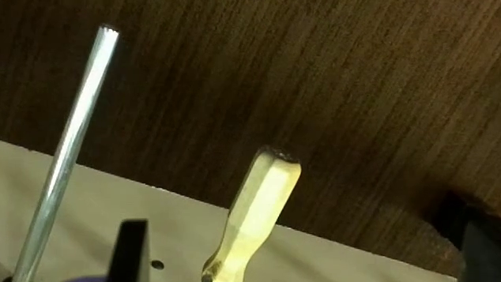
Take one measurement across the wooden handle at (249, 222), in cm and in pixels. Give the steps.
True size ≈ 3.4 cm
Endpoints: (229, 212), (269, 233)
Apparent size = sqrt((269 - 229)^2 + (233 - 212)^2) = 45 px
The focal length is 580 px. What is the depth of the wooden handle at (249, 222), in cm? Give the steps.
Depth = focal length * true size / apparent size = 580 * 3.4 / 45 = 43.8 cm
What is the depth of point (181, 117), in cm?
129.0
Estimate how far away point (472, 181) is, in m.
1.480
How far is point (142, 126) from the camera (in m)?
1.287
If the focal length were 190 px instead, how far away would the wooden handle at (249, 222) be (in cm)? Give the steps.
Depth = focal length * true size / apparent size = 190 * 3.4 / 45 = 14.4 cm
